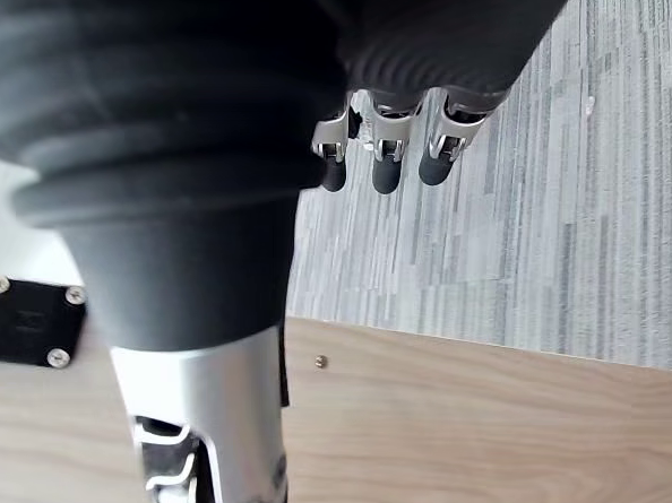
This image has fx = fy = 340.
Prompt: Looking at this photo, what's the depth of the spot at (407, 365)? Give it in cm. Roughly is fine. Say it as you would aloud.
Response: Thirty centimetres

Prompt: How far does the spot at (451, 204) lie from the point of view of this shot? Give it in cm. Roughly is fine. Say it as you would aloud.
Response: One hundred seven centimetres

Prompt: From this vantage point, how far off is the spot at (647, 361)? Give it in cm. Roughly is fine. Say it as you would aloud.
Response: Fifty-seven centimetres

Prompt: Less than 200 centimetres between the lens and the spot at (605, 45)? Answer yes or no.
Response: Yes

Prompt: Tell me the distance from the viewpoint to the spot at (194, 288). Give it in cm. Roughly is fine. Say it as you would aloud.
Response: Six centimetres

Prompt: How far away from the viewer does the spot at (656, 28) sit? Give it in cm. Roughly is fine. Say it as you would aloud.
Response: Sixty-six centimetres

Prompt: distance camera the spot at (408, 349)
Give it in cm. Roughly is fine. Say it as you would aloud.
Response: Thirty-one centimetres

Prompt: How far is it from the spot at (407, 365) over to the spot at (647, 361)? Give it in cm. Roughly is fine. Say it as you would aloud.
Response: Fifty-four centimetres

